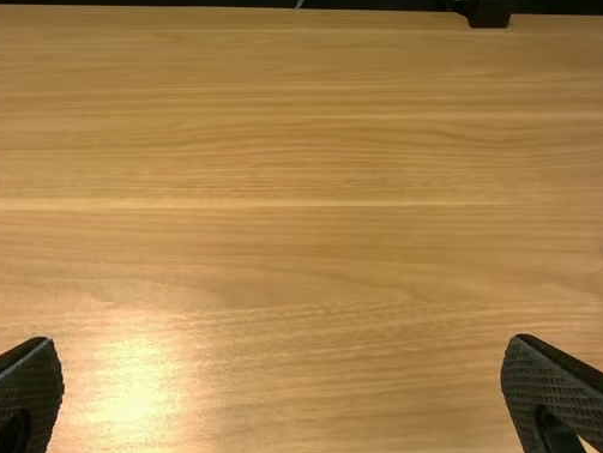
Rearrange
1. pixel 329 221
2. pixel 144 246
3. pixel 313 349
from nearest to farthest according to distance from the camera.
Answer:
1. pixel 313 349
2. pixel 144 246
3. pixel 329 221

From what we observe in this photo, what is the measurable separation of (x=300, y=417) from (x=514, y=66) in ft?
1.406

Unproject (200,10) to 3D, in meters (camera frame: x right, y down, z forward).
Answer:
(-0.121, -0.261, 0.546)

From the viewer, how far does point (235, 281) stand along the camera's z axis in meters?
0.264

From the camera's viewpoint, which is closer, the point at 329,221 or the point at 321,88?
the point at 329,221

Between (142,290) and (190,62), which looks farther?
(190,62)

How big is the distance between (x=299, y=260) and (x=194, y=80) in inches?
9.15

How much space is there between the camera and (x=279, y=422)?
0.211 m

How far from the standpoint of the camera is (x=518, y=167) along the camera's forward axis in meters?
0.359

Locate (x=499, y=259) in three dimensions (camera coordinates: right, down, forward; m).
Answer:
(0.119, 0.020, 0.290)

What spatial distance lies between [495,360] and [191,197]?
8.00 inches

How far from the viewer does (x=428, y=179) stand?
13.43 inches

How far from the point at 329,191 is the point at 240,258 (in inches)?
3.34

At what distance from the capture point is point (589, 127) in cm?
40.6

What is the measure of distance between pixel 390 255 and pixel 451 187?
0.085 meters

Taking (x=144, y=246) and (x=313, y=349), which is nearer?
(x=313, y=349)

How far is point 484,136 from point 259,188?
19.5 cm

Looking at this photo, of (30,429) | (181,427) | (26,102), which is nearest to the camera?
(30,429)

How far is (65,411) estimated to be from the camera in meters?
0.206

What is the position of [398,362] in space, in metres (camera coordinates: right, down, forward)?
(0.048, 0.067, 0.237)

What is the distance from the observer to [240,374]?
22.5cm

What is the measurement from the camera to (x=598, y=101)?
44.1 centimetres

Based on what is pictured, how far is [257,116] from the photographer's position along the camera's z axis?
38.6 centimetres
